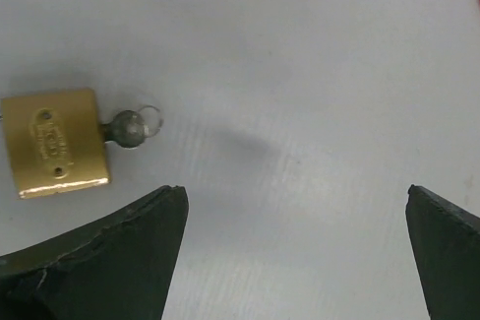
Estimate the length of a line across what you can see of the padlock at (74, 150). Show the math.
Real size ≈ 4.7 cm
Edges: (66, 91), (80, 188)
Apparent size = sqrt((80 - 66)^2 + (188 - 91)^2) = 98 px
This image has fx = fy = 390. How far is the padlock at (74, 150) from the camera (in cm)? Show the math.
Depth = focal length * real size / apparent size = 390 * 4.7 / 98 = 18.7 cm
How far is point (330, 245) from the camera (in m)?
0.251
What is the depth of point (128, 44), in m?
0.201
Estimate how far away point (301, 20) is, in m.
0.234
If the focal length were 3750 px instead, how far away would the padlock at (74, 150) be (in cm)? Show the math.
Depth = focal length * real size / apparent size = 3750 * 4.7 / 98 = 179.8 cm
